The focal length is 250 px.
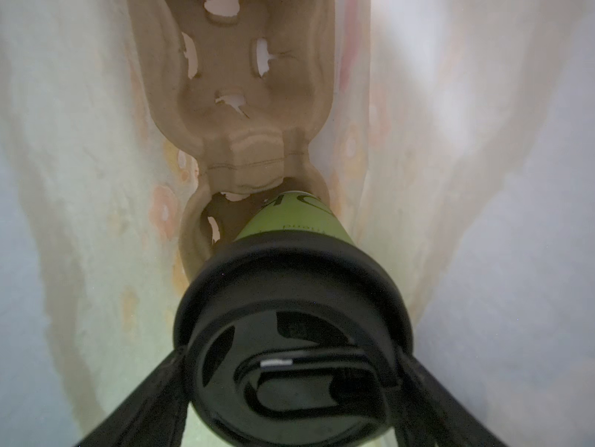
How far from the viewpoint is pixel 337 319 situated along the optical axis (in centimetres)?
7.1

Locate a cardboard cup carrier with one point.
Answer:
(237, 97)

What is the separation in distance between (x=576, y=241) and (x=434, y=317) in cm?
13.6

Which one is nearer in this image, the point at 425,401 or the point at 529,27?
the point at 425,401

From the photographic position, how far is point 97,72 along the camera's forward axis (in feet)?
0.517

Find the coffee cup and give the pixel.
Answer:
(289, 309)

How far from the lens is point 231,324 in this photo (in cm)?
7.2

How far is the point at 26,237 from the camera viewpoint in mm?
187

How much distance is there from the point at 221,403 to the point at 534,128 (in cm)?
26.1

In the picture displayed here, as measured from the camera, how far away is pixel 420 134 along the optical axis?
0.195 meters

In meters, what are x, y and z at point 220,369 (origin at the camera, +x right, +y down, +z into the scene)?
(-0.024, 0.042, 0.078)

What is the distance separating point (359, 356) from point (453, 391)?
0.339 meters

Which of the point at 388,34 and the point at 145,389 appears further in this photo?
the point at 388,34

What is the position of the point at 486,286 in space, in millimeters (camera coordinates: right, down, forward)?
(187, 58, 260)

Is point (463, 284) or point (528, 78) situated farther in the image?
point (463, 284)

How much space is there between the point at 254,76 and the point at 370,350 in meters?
0.143

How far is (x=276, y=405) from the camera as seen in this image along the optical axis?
0.085 metres

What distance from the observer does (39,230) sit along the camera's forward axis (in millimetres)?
188

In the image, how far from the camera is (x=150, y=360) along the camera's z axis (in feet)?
0.737
